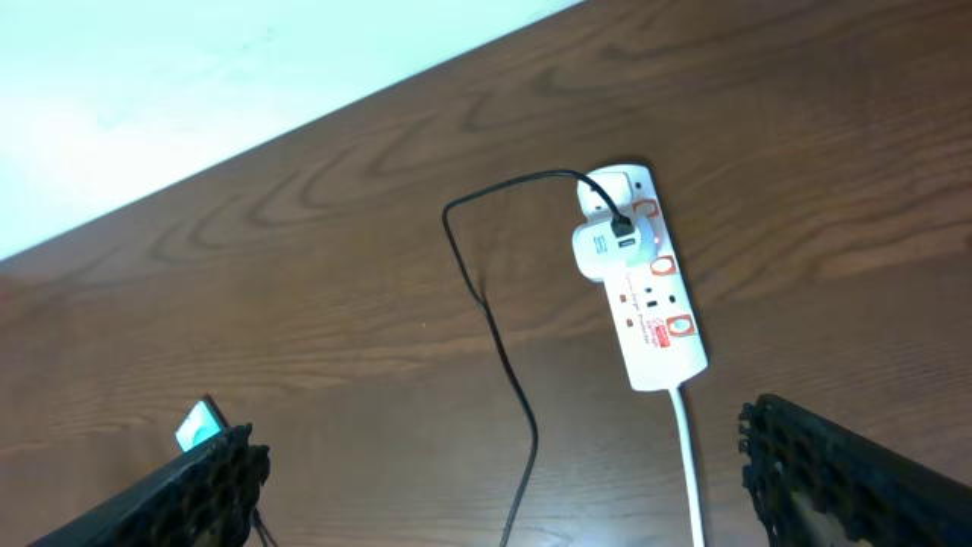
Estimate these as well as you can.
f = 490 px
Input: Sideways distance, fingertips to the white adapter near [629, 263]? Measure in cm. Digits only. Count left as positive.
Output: -12.1
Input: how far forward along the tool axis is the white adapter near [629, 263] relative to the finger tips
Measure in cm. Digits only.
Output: 30.6
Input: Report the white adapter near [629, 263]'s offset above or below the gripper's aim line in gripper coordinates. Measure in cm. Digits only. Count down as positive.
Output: 9.4
